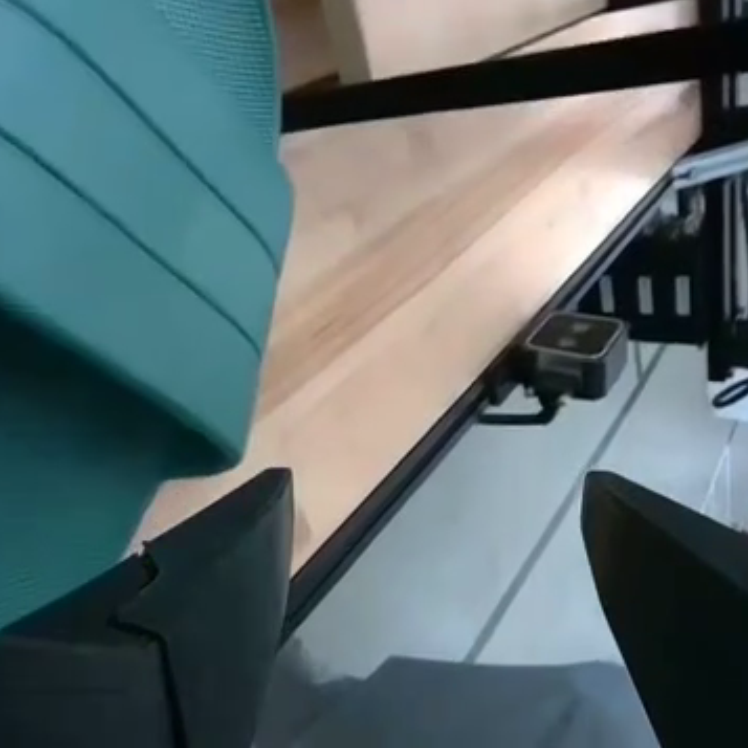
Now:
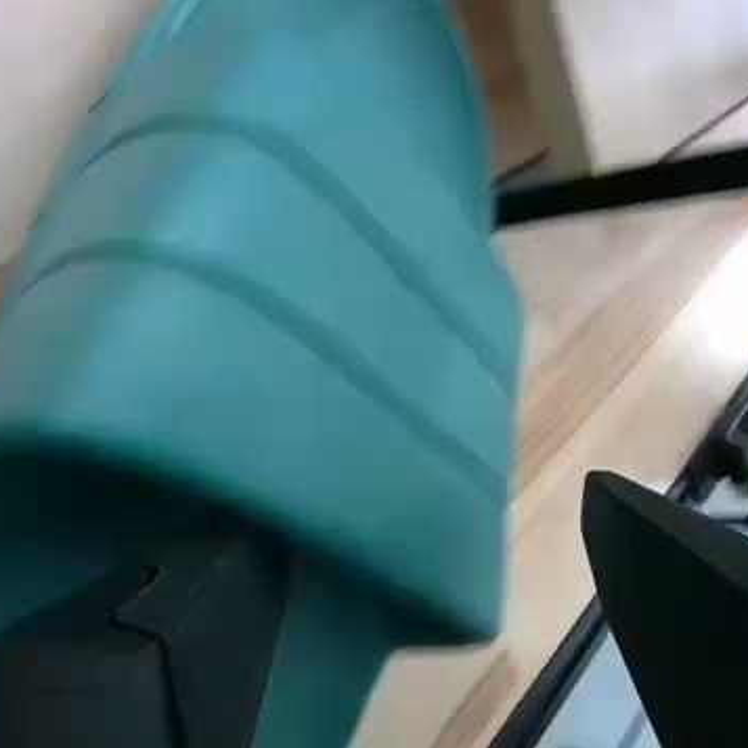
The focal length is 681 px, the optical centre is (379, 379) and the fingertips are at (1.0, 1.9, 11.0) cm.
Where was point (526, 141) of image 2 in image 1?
[322, 61]
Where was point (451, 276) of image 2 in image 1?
[214, 157]
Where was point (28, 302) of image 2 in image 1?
out of view
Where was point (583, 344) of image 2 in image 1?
[389, 247]
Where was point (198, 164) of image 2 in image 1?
out of view
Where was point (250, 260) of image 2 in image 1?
out of view
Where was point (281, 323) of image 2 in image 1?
[32, 167]
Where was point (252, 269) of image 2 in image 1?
out of view
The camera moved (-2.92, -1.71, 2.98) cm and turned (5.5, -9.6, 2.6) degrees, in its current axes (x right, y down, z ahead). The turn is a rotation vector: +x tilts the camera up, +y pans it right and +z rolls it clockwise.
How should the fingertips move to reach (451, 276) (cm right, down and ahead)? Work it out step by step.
Match in image 1: (214, 157)
Lens distortion: small
Corrected for the turn = (214, 157) rotated by (-5.5, 9.6, -2.6) degrees = (326, 237)
Disparity in x = 326 - 451 = -125 px
Pixels from centre = 326 - 379 = -53 px
Depth = (focal length × move right - pixels from centre × move ahead) / disparity = (681 × (-2.92) - (-53) × 2.98) / (-125) = (-1988.52 - (-157.94)) / (-125) = -1830.58 / (-125) = 14.6 cm
Right of the camera = (x - centre x) × depth / focal length = (451 - 379) × 14.6 / 681 = 1.5 cm
Down from the camera = (y - centre y) × depth / focal length = (276 - 379) × 14.6 / 681 = -2.2 cm
Offset = (right, down, depth) - fingertips = (1.5, -2.2, 14.6) - (1.0, 1.9, 11.0) = (0.5, -4.1, 3.6) cm
If I closed now, would that point be between the fingertips? no
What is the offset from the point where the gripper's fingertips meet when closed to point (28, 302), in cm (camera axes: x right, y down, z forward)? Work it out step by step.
Match in image 1: out of view, so can't triangulate
Depth by eye ≈ 9.4 cm
Right of the camera = (x - centre x) × depth / focal length = (28 - 379) × 9.4 / 681 = -4.8 cm
Down from the camera = (y - centre y) × depth / focal length = (302 - 379) × 9.4 / 681 = -1.1 cm
Offset = (right, down, depth) - fingertips = (-4.8, -1.1, 9.4) - (1.0, 1.9, 11.0) = (-5.8, -3.0, -1.6) cm
If I closed now, would that point be between the fingertips? no
